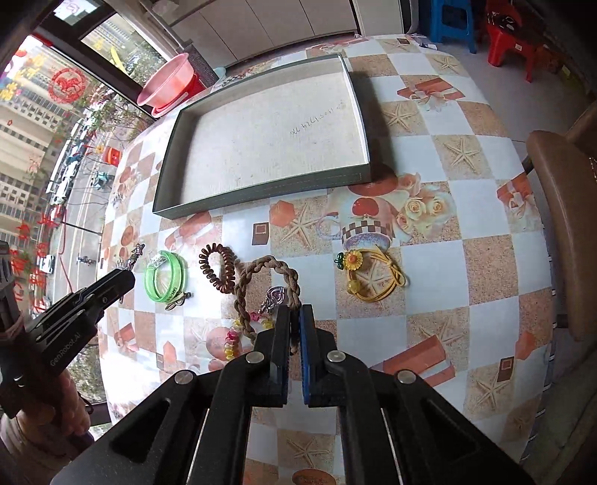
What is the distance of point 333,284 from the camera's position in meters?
0.218

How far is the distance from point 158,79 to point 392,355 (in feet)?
5.404

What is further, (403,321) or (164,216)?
(164,216)

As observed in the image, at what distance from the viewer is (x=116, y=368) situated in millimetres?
323

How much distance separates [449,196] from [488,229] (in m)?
0.055

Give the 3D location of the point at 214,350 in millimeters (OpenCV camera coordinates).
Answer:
(-94, 116, 250)

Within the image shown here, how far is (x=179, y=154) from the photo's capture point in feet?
1.081

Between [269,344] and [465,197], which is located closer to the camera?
[269,344]

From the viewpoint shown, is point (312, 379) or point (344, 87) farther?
point (344, 87)

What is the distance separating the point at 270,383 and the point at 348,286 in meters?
0.150

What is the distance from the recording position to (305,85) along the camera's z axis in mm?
274

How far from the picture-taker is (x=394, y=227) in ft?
0.677

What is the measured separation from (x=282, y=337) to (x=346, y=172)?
0.551ft

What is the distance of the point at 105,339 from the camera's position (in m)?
0.351

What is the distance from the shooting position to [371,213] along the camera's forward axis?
217 mm

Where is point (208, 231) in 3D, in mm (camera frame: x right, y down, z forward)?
(-109, -30, 284)

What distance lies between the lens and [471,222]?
177 mm
